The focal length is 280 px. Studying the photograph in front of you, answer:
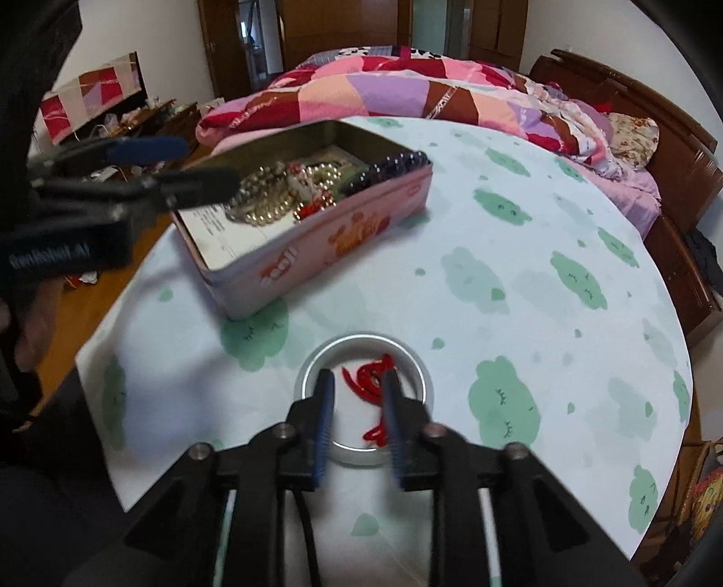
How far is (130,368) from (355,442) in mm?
156

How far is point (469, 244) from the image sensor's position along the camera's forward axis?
210mm

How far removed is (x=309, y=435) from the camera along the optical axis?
0.263ft

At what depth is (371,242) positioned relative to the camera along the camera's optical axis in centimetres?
21.0

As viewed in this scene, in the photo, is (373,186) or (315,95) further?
(315,95)

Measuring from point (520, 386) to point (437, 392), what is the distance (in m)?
0.055

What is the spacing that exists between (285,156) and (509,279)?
25.4 cm

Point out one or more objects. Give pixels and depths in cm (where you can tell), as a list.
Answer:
- red cord (368, 376)
- small round tin (418, 361): 14.6 cm

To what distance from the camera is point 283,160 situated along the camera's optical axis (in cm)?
26.7

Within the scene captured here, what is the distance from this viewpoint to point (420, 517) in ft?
0.342

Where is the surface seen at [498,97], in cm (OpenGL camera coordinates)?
(53.8, 77.9, -69.0)

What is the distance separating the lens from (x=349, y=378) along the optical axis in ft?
0.491

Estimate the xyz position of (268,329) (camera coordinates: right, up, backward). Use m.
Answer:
(-0.053, -0.013, -0.168)

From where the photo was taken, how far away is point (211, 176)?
0.326 feet

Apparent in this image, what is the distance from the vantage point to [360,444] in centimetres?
12.8

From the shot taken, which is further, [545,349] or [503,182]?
[503,182]

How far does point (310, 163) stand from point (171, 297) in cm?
20.4

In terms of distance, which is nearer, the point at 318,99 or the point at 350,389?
the point at 350,389
